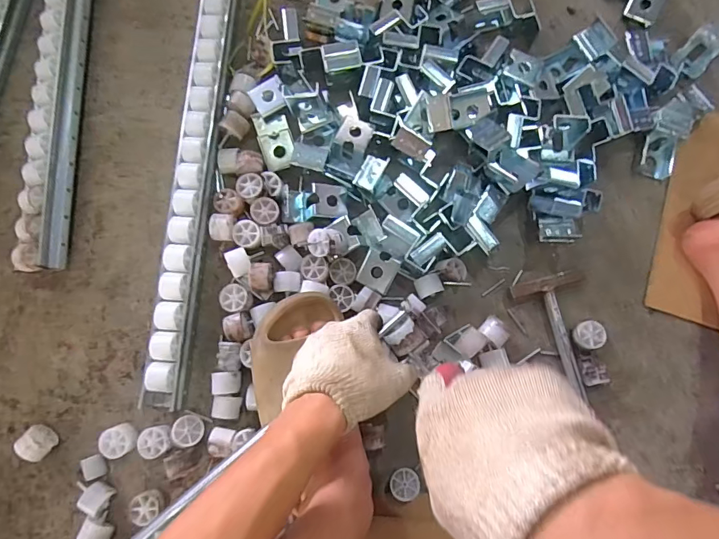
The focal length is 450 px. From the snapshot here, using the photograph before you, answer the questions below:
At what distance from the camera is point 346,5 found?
64.2cm

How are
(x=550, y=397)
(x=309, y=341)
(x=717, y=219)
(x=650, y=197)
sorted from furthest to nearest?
1. (x=650, y=197)
2. (x=717, y=219)
3. (x=309, y=341)
4. (x=550, y=397)

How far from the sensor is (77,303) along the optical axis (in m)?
0.591

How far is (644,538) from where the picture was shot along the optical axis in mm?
168

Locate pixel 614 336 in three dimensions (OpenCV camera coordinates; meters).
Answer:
(0.330, 0.087, 0.569)

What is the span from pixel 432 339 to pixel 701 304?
1.175 ft

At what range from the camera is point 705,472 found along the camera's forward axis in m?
0.533

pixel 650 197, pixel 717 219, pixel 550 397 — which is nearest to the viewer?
pixel 550 397

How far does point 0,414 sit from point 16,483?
0.277 ft

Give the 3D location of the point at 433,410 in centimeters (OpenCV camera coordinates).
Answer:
(4.2, 7.9, 25.1)

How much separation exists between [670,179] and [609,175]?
3.10 inches

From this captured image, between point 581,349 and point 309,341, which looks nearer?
point 309,341

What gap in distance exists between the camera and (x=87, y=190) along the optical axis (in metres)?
0.612

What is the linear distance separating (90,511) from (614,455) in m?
0.565

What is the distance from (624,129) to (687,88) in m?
0.130

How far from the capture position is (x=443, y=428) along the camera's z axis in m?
0.237

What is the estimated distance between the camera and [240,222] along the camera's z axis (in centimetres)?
58.3

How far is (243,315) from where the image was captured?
56.4cm

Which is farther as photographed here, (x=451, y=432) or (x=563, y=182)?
(x=563, y=182)

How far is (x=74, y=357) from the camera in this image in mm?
583

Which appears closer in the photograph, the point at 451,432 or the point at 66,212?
the point at 451,432

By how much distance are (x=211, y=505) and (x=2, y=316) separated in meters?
0.472

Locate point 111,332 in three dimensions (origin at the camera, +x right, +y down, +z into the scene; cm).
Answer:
(-31.3, 8.0, 58.5)
